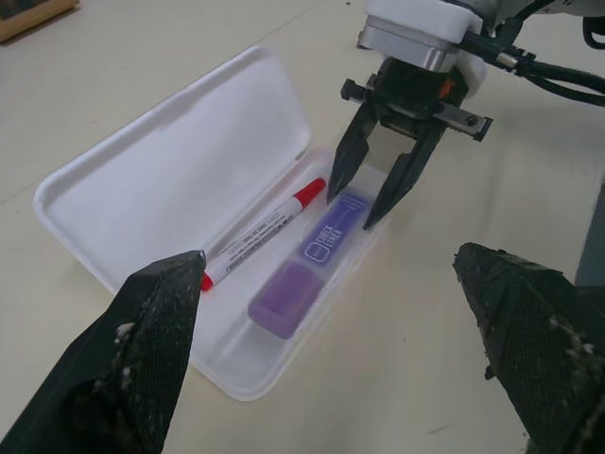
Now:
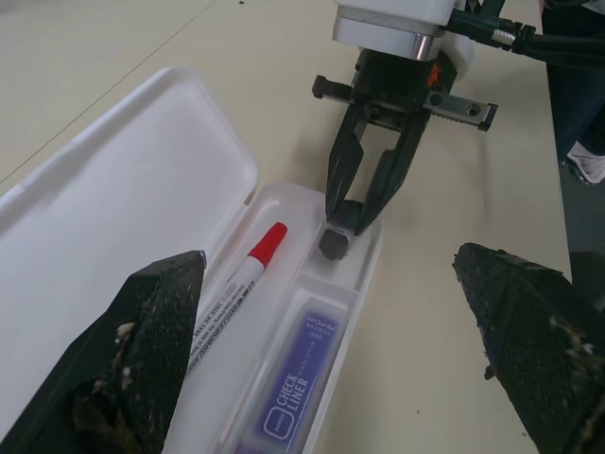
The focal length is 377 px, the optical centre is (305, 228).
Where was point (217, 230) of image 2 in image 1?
[273, 175]
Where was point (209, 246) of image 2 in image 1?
[264, 184]
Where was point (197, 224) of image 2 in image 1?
[258, 166]
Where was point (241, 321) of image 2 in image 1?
[277, 240]
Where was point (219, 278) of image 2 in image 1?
[267, 209]
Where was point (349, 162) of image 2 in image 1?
moved
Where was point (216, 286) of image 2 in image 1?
[264, 214]
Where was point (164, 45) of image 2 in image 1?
[259, 29]
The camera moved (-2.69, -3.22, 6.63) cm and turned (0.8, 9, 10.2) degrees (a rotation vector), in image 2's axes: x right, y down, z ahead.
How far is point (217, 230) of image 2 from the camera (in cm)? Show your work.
In image 1: (273, 175)
Lens distortion: small
Without the rotation = (273, 175) rotated by (-0.8, -9, -10.2) degrees = (204, 191)
Shift in y = 191 - 230 = -39 px
Pixels from centre = 191 - 228 = -37 px
Depth = (focal length · move down - pixels from centre · move ahead) / shift = (377 · (-3.22) - (-37) · 6.63) / (-39) = (-1213.94 - (-245.31)) / (-39) = -968.63 / (-39) = 24.8 cm
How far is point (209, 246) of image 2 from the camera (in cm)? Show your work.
In image 1: (264, 184)
Lens distortion: small
Without the rotation = (264, 184) rotated by (-0.8, -9, -10.2) degrees = (196, 202)
Shift in y = 202 - 246 = -44 px
Pixels from centre = 202 - 228 = -26 px
Depth = (focal length · move down - pixels from centre · move ahead) / shift = (377 · (-3.22) - (-26) · 6.63) / (-44) = (-1213.94 - (-172.38)) / (-44) = -1041.56 / (-44) = 23.7 cm
